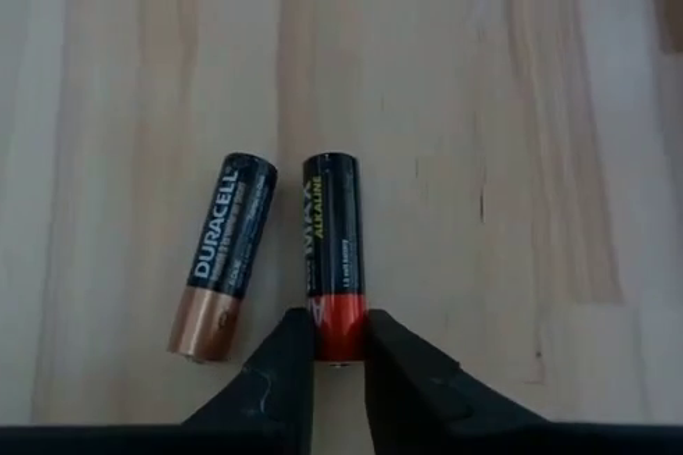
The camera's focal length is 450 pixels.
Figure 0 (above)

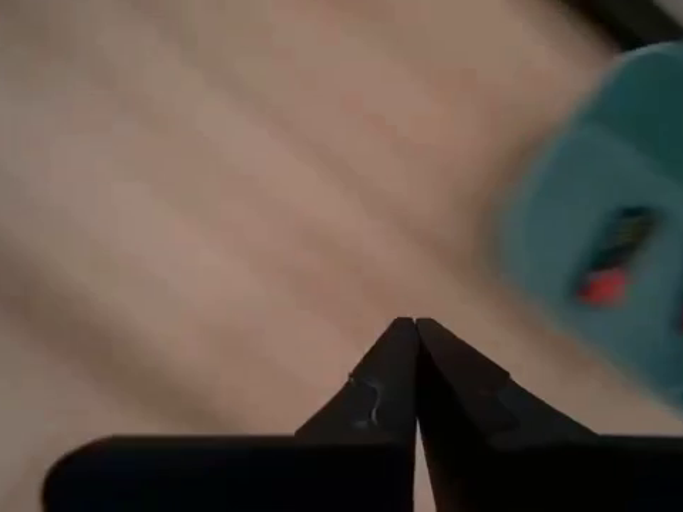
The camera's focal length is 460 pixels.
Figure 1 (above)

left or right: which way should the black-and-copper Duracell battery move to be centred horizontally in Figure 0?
right

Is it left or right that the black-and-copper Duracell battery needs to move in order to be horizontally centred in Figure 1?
left

